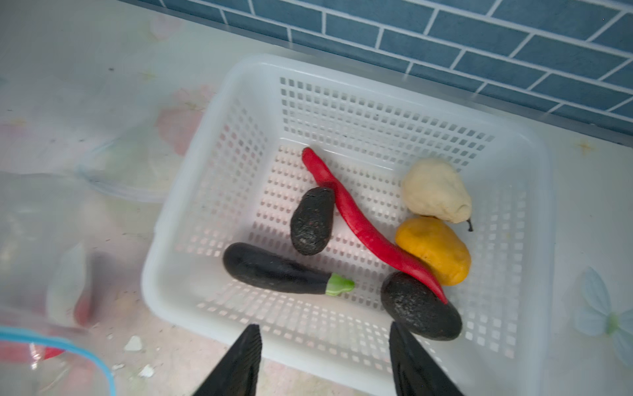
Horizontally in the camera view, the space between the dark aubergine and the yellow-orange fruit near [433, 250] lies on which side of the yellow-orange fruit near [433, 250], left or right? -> left
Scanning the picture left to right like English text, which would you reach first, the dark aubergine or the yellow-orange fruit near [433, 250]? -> the dark aubergine
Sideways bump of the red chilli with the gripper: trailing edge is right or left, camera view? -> left
